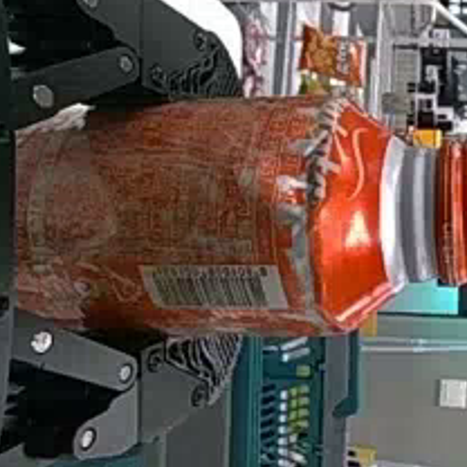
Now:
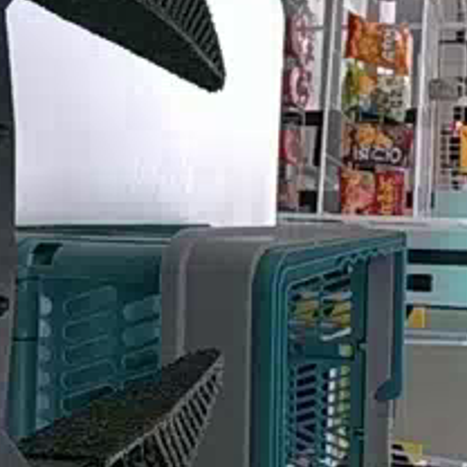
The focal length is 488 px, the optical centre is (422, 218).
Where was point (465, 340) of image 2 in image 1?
[416, 346]
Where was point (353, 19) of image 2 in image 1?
[308, 30]
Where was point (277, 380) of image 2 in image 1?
[254, 417]
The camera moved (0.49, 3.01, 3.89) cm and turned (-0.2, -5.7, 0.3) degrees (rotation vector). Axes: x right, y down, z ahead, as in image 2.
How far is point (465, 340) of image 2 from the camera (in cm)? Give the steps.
Same point in image 1: (416, 346)
Lens distortion: small
Corrected for the turn = (416, 346) rotated by (0.2, 5.7, -0.3) degrees = (465, 345)
Disparity in y = 345 - 340 = 5 px, too small to triangulate
Estimated depth: about 208.2 cm
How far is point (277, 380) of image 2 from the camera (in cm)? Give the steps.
Same point in image 1: (254, 417)
Lens distortion: small
Corrected for the turn = (254, 417) rotated by (0.2, 5.7, -0.3) degrees = (308, 410)
Disparity in x = 308 - 277 = 31 px
Pixels from centre = 308 - 422 = -114 px
Depth = (focal length * move right - pixels from centre * move ahead) / disparity = (488 * 0.49 - (-114) * 3.89) / 31 = (239.12 - (-443.46)) / 31 = 682.58 / 31 = 22.0 cm
